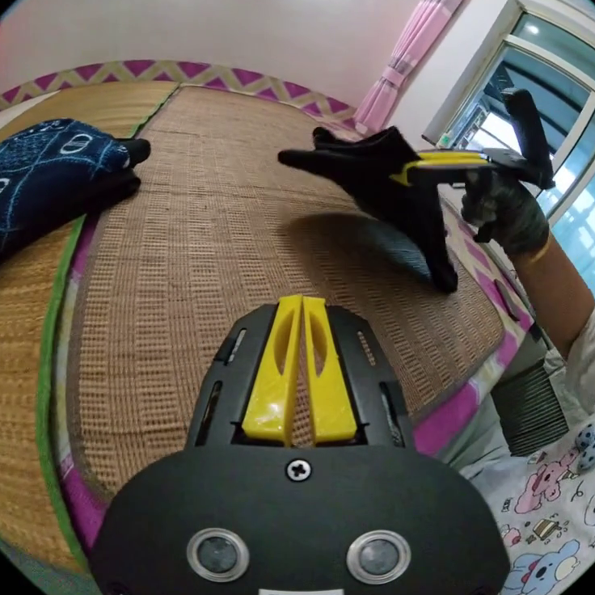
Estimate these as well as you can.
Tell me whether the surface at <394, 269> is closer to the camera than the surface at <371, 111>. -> Yes
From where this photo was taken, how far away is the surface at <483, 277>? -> About 28.5 inches
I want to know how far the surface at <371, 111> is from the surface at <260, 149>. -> About 65.7 inches
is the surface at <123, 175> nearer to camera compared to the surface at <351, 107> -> Yes
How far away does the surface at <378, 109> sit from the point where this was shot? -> About 58.9 inches
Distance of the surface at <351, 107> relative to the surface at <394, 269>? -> About 86.8 inches
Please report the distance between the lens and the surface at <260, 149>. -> About 23.2 inches
